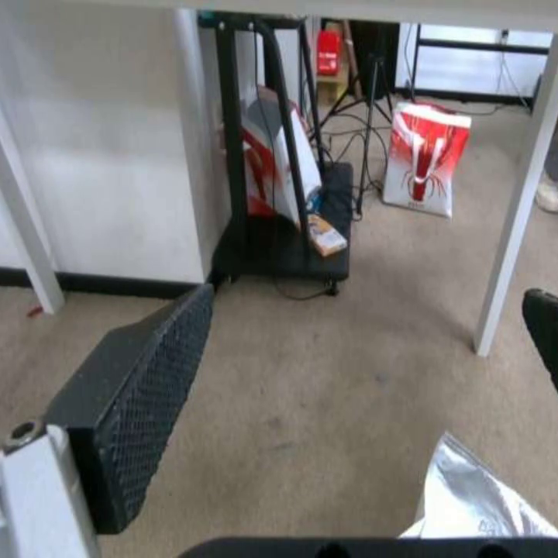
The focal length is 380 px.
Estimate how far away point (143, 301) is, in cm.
111.9
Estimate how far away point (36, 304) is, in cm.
109.1
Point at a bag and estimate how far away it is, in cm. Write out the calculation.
Location: (430, 134)
Opposite edges: (389, 150), (455, 164)
Size in the image = sqrt((455 - 389)^2 + (164 - 150)^2) = 67 px
True size: about 25.9 cm
Distance from the camera = focal length * true size / size in the image = 380 * 25.9 / 67 = 146.9 cm
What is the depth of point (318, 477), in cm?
78.0
